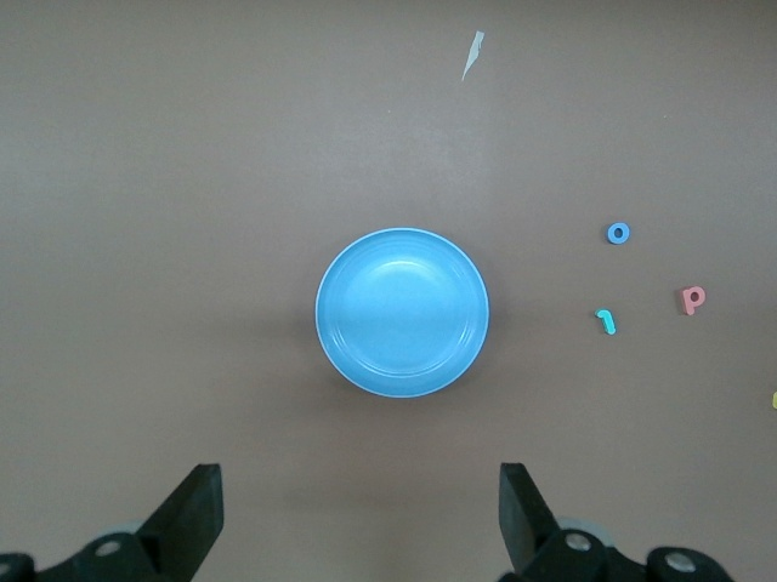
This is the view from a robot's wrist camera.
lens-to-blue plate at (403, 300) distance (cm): 55.3
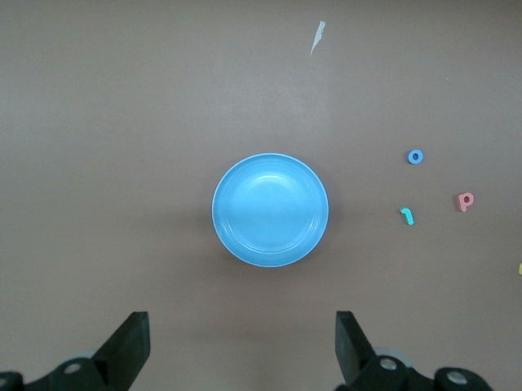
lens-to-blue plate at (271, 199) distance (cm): 55.3
